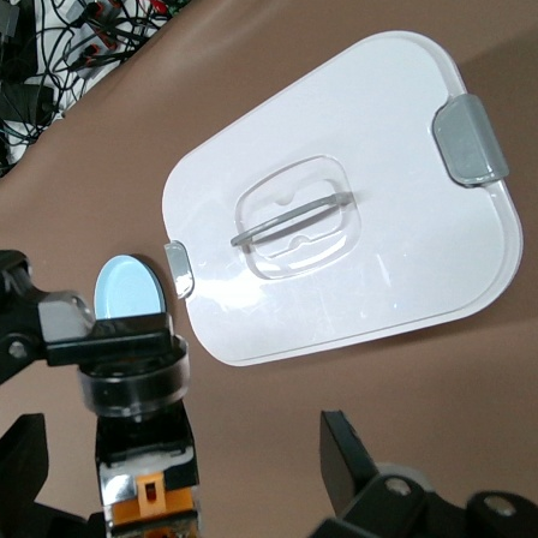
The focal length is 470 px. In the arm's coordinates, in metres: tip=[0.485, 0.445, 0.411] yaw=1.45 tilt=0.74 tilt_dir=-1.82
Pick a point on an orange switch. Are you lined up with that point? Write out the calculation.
Orange switch: pixel (150, 506)
Going straight down, the gripper lands at: (183, 420)
Gap right in the image ≈ 0.001 m
Gap up in the image ≈ -0.023 m
Image right, in the arm's axes = (cos(yaw), sin(yaw)) = (cos(1.45), sin(1.45)) = (0.121, 0.993)
Image up, in the arm's axes = (-sin(yaw), cos(yaw)) = (-0.993, 0.121)
Move = gap right * image right + gap up * image up = 0.001 * (0.121, 0.993) + (-0.023) * (-0.993, 0.121) = (0.023, -0.002) m
New position = tip + move = (0.485, 0.445) + (0.023, -0.002) = (0.508, 0.443) m
Distance to move = sqrt(0.023^2 + (-0.002)^2) = 0.023 m
Lined up (within 0.02 m)? 0.023 >= 0.02, so no
